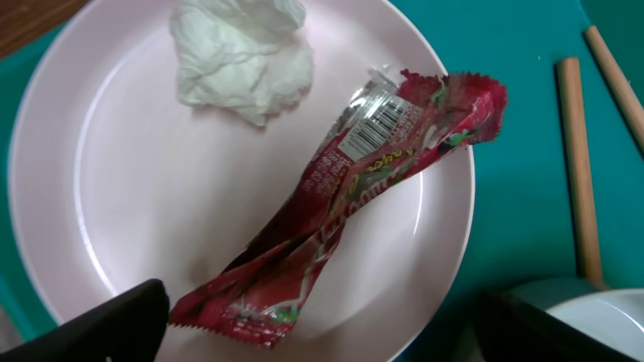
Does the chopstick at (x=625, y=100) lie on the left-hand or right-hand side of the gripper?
right
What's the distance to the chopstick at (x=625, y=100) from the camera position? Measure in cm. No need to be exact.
14 centimeters
